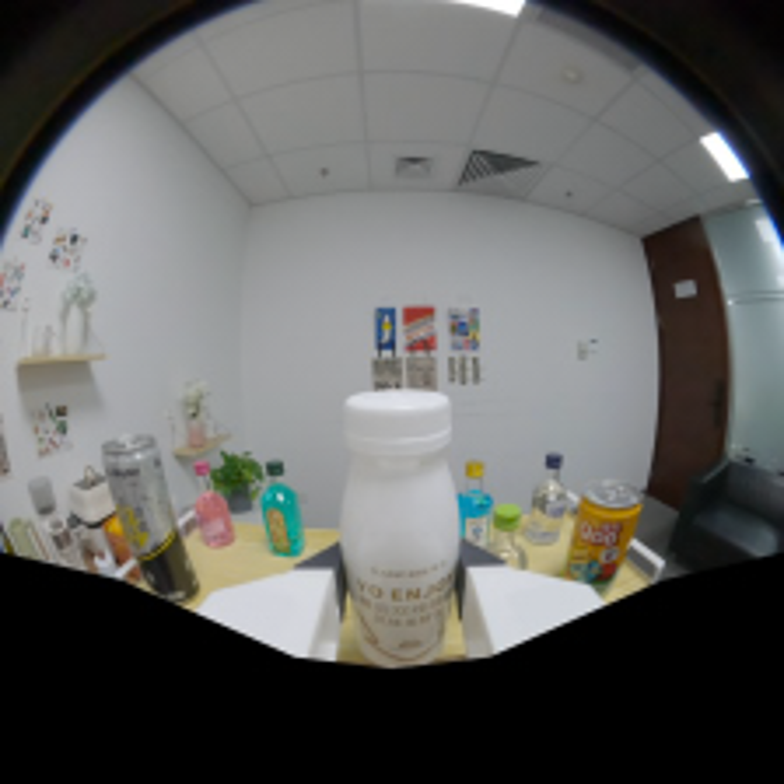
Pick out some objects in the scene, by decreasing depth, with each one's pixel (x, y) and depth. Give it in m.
1. green potted plant: [239, 477]; 1.283 m
2. white vase: [197, 435]; 1.259 m
3. pink bottle: [215, 519]; 0.268 m
4. teal glass bottle: [281, 512]; 0.266 m
5. clear bottle: [544, 526]; 0.264 m
6. clear bottle: [474, 505]; 0.263 m
7. clear bottle: [502, 540]; 0.174 m
8. yellow beverage can: [610, 509]; 0.158 m

